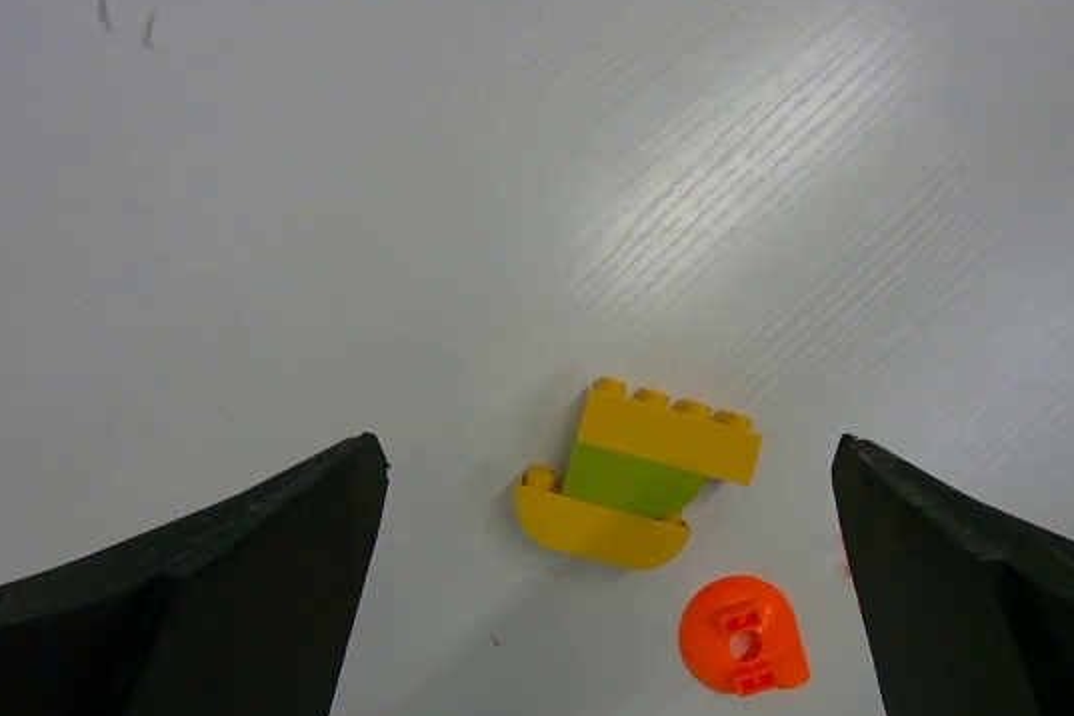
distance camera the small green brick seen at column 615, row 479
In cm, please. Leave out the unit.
27.4
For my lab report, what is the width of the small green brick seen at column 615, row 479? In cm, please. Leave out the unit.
1.9
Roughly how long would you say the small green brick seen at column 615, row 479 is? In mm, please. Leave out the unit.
44
